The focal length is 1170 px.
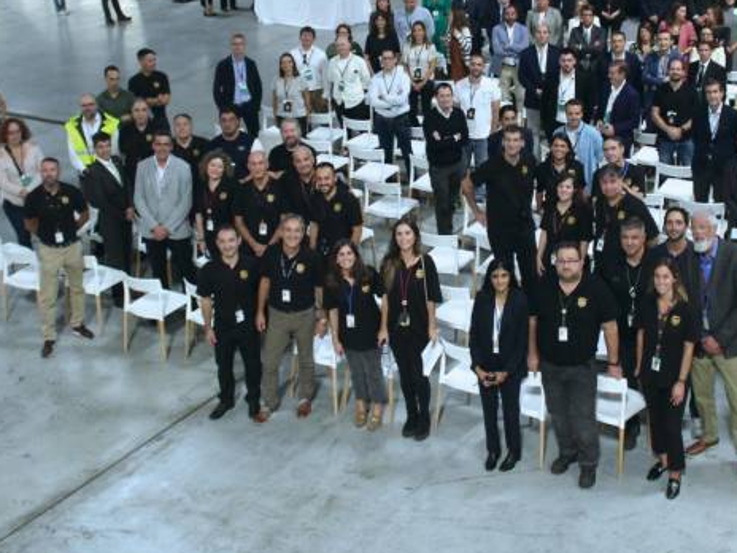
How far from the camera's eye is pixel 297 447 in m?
6.81

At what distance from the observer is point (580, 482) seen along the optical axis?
20.2 feet

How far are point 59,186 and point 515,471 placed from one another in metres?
3.71

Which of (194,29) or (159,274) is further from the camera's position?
(194,29)

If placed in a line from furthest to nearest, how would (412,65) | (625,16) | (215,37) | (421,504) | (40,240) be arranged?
(215,37) > (625,16) > (412,65) > (40,240) > (421,504)

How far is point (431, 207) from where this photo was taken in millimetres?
10168

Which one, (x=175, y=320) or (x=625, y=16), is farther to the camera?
(x=625, y=16)

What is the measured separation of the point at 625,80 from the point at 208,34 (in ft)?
31.3

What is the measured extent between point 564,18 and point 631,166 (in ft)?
15.3

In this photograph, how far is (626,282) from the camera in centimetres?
641

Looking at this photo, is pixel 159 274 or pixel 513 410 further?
pixel 159 274

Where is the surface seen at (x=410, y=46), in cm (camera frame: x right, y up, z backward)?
(39, 212, -1070)

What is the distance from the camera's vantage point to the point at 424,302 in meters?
6.37

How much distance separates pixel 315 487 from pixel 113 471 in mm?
1206

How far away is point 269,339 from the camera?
6933 millimetres

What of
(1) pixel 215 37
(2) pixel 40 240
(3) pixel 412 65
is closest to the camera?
(2) pixel 40 240

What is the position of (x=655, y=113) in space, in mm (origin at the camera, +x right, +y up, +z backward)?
(2316, 1315, -9261)

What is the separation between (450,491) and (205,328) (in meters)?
2.24

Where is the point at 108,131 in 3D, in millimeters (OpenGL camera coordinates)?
(-2051, 1155, -9393)

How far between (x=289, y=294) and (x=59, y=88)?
360 inches

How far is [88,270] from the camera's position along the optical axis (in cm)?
861

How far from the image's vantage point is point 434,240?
798 centimetres

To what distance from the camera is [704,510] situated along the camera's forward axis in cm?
589
